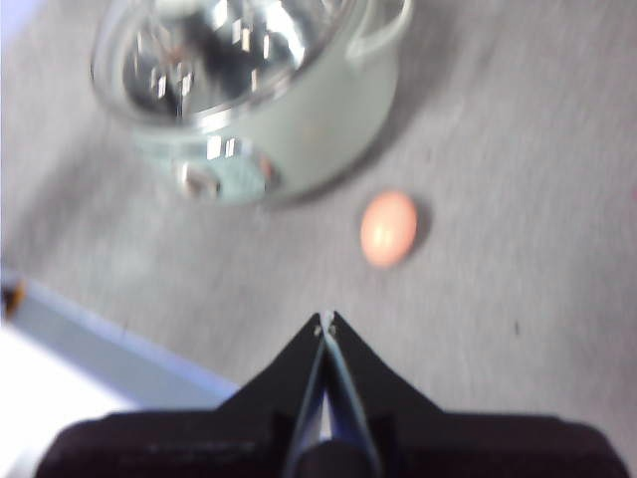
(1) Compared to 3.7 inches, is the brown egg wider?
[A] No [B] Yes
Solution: A
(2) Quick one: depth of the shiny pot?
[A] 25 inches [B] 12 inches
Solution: B
